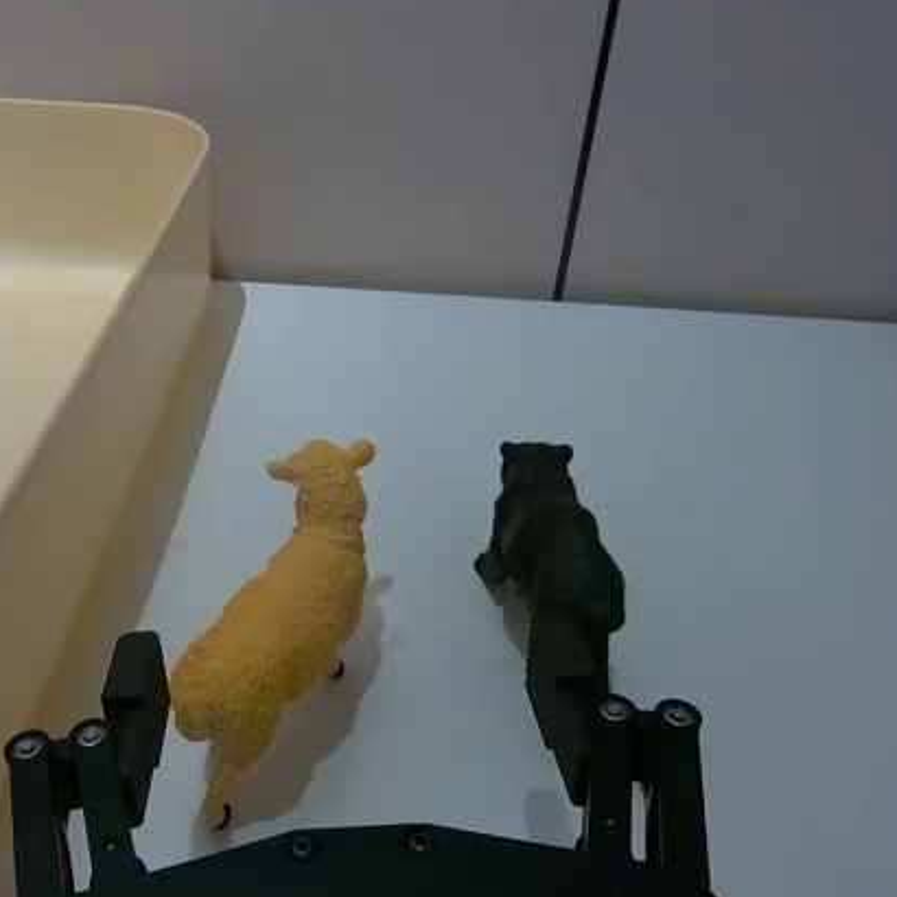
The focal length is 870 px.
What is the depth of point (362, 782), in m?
0.23
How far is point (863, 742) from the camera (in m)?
0.24
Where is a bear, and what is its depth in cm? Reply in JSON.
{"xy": [552, 552], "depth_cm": 21.8}
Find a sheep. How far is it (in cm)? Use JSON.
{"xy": [278, 626], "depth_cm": 20.0}
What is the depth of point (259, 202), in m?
0.40
